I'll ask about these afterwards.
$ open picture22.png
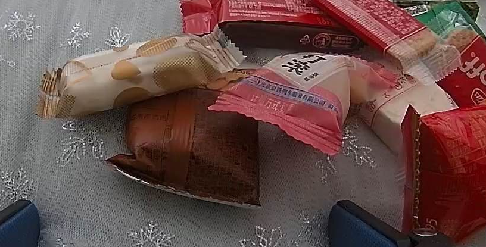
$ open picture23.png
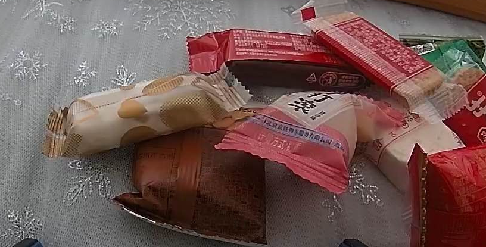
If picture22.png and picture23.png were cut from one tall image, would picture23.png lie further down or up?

up

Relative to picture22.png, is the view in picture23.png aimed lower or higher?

higher

